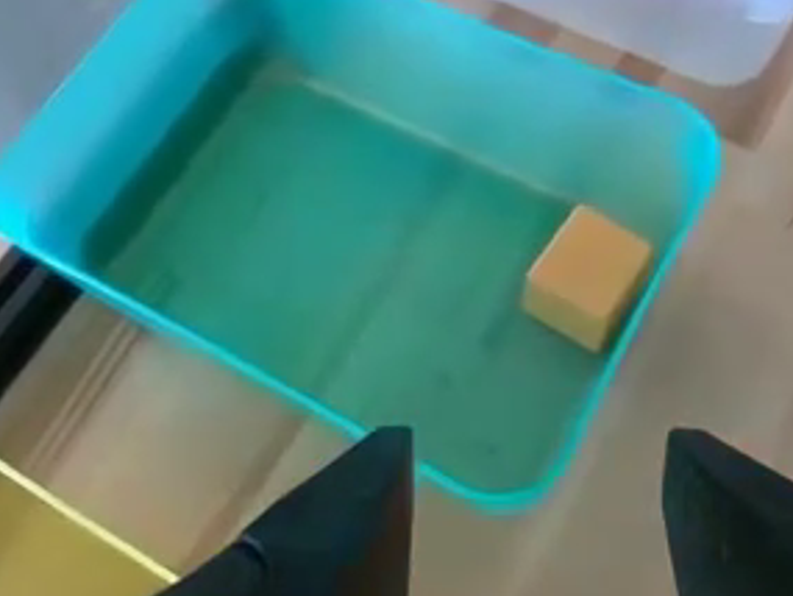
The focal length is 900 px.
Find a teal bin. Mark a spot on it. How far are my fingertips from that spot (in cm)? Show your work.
Where the fingertips would meet: at (554, 475), depth ~ 11.0 cm
Teal bin: at (132, 171), depth ~ 30.9 cm
Ahead = object depth - fingertip depth = 30.9 - 11.0 = 19.9 cm
Right of the fingertips ~ -12.6 cm
Down from the fingertips ~ -6.9 cm
Total distance = sqrt(ahead**2 + right**2 + down**2) = sqrt(19.9**2 + (-12.6)**2 + (-6.9)**2) = 24.5 cm
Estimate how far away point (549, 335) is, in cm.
29.7
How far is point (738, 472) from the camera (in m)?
0.093
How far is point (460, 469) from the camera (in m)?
0.283
